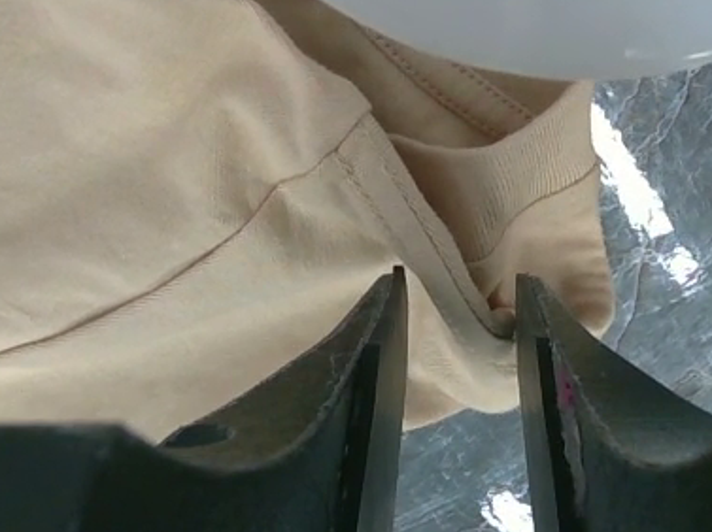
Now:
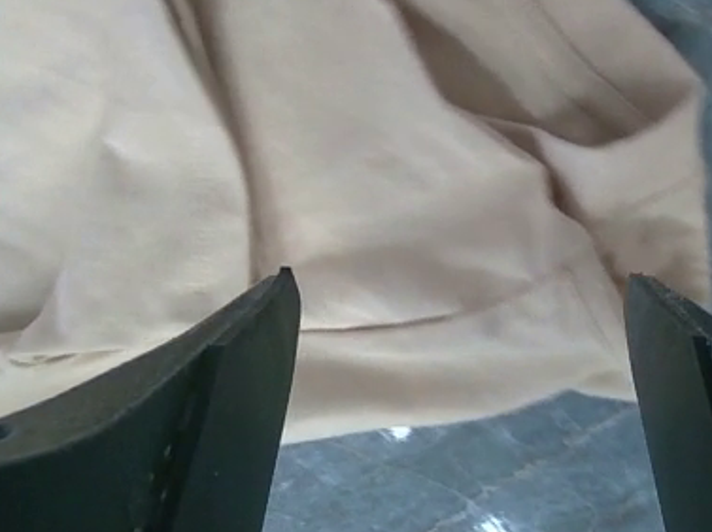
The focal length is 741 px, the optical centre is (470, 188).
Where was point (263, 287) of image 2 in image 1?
on the gripper
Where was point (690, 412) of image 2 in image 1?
on the gripper
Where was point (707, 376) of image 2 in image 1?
on the gripper
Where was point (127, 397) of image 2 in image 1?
on the gripper
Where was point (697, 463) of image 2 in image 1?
on the gripper
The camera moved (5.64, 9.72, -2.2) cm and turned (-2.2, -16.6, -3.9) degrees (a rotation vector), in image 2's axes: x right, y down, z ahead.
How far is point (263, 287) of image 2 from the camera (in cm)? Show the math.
Match in image 1: it moves with the camera, so can't triangulate
Depth: about 13.2 cm
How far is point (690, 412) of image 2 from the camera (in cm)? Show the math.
Match in image 1: it moves with the camera, so can't triangulate
Depth: about 10.6 cm
